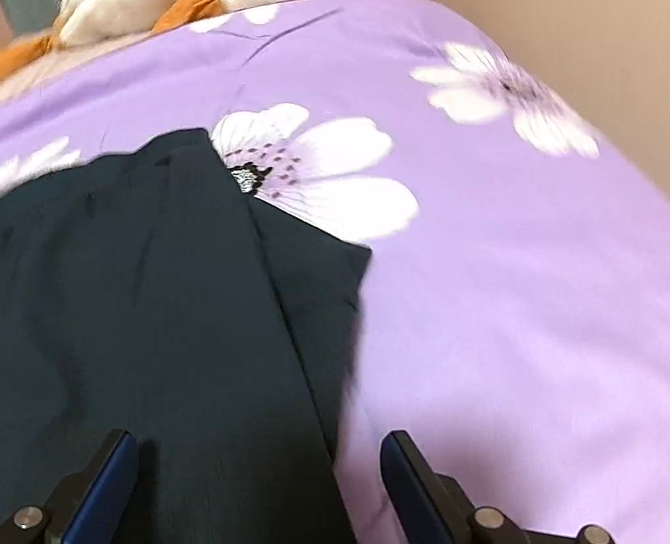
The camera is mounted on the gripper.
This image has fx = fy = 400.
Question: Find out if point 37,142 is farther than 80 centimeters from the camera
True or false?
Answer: false

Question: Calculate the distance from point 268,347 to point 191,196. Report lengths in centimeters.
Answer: 10.6 centimeters

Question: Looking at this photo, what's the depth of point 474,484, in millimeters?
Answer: 131 millimeters

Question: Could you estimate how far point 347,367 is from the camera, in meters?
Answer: 0.167 meters

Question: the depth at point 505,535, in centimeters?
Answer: 6.6 centimeters

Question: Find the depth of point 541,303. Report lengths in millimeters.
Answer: 190 millimeters

